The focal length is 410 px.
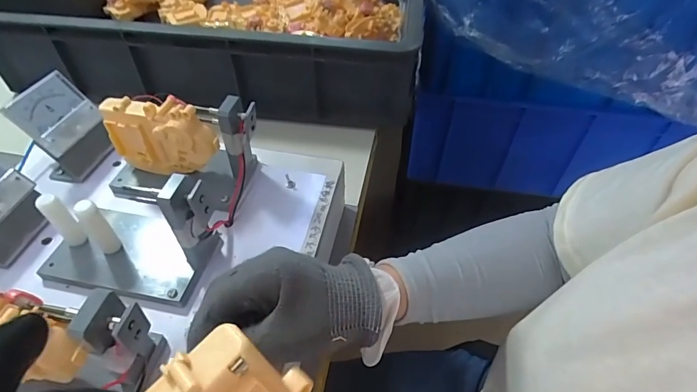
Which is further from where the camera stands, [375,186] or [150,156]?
[375,186]

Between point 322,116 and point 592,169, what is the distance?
0.587 metres

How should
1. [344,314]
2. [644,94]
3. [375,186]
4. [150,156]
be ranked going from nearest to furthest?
[344,314]
[150,156]
[644,94]
[375,186]

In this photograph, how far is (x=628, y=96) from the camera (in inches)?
26.13

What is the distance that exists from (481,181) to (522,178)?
0.081 metres

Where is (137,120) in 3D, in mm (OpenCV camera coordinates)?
(-177, -64, 343)

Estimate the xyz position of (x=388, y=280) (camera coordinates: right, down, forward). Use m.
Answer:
(0.028, 0.059, 0.286)

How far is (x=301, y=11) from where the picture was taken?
693mm

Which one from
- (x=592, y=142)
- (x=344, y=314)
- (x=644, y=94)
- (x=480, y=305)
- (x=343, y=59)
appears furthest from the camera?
(x=592, y=142)

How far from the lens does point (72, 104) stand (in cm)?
39.3

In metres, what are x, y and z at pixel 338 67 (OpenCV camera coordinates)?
(-0.012, -0.156, 0.492)

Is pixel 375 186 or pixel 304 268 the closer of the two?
pixel 304 268

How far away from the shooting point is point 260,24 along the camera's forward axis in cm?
64.6

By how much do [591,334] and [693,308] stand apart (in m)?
0.054

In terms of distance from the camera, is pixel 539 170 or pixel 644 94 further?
pixel 539 170

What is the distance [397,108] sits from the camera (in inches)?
20.89

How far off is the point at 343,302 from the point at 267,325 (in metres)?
0.050

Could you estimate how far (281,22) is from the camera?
0.674 m

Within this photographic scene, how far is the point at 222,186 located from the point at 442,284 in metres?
0.213

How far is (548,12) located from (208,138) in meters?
0.531

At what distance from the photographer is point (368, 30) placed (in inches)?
24.02

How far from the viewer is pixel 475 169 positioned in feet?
2.775

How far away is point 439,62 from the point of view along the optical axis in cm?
67.0
